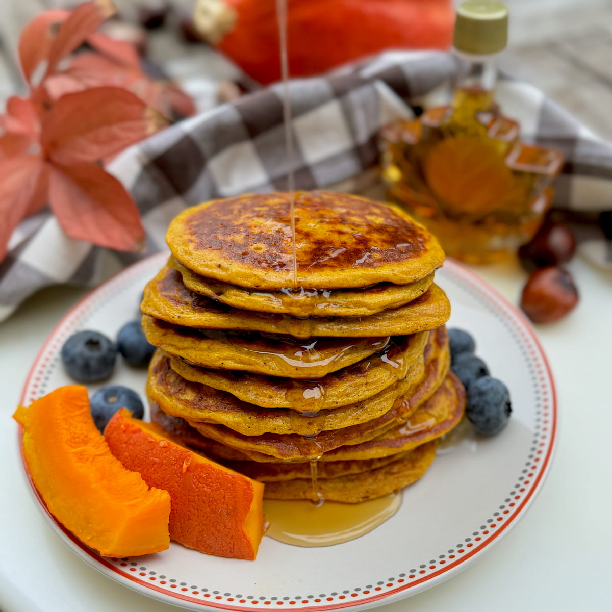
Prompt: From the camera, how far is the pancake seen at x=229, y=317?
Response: 12.2 inches

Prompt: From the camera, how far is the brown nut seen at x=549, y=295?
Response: 16.2 inches

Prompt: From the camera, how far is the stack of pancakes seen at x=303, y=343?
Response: 12.3 inches

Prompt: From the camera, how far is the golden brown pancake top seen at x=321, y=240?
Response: 12.7 inches

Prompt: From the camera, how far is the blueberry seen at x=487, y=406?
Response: 13.7 inches

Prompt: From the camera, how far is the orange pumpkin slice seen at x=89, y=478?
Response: 12.2 inches

